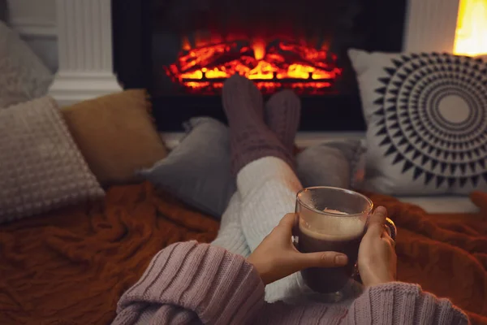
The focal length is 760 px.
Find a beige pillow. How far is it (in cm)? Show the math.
Location: (116, 135)
Edge pixels: (82, 101), (148, 166)
Apparent size = sqrt((148 - 82)**2 + (166 - 101)**2) = 93 px
True size ~ 35.0 cm
Depth = focal length * true size / apparent size = 760 * 35.0 / 93 = 286.0 cm
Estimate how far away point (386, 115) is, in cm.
302.8
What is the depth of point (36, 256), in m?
2.319
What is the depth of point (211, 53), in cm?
343.7
